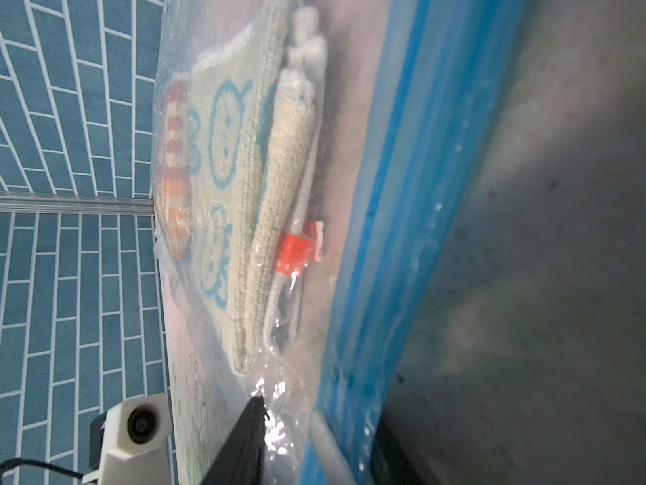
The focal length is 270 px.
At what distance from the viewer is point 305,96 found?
0.276 feet

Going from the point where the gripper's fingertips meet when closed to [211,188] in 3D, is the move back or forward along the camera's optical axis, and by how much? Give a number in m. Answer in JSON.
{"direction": "forward", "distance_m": 0.079}

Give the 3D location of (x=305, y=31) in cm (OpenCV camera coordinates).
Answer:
(-0.6, -6.4, 9.1)

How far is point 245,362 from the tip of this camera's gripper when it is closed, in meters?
0.044

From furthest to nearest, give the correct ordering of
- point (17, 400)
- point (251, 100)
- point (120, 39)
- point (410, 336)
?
point (17, 400), point (120, 39), point (251, 100), point (410, 336)

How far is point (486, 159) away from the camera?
0.209 feet

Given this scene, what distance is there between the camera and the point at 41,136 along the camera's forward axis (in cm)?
50.4

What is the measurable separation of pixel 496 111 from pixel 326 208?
0.054 m

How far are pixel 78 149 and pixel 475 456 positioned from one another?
78.1 cm

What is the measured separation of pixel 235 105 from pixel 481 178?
113mm

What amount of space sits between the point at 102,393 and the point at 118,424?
0.550 m

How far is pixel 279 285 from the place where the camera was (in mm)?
110

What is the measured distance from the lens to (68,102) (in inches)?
18.53

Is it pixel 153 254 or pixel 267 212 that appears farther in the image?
pixel 153 254

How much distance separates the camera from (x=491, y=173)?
0.063 m

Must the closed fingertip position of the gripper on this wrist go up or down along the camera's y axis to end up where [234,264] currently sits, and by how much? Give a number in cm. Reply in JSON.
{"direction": "up", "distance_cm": 4.5}

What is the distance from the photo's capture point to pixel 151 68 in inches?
18.71

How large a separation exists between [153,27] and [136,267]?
0.508 meters

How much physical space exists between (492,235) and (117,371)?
75.6 centimetres

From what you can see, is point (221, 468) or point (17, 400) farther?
point (17, 400)

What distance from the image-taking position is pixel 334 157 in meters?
0.095

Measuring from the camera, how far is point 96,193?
673 mm

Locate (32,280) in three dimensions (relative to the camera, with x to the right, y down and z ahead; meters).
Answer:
(-0.652, 0.079, 0.556)

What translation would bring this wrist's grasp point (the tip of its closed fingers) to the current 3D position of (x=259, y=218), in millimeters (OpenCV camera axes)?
(-17, -62, 8)

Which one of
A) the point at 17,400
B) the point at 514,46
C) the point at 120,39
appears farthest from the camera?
the point at 17,400

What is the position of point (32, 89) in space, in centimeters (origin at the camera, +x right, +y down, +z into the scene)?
(-49.5, -24.3, 43.4)

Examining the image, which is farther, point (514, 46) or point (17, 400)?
point (17, 400)
